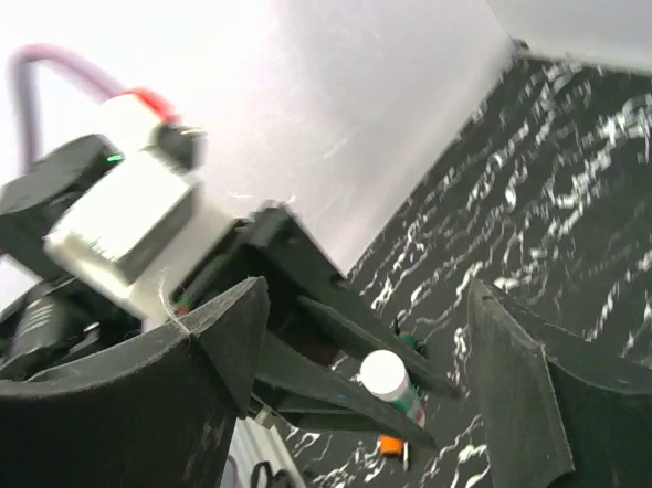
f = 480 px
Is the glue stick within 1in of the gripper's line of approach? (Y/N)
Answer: N
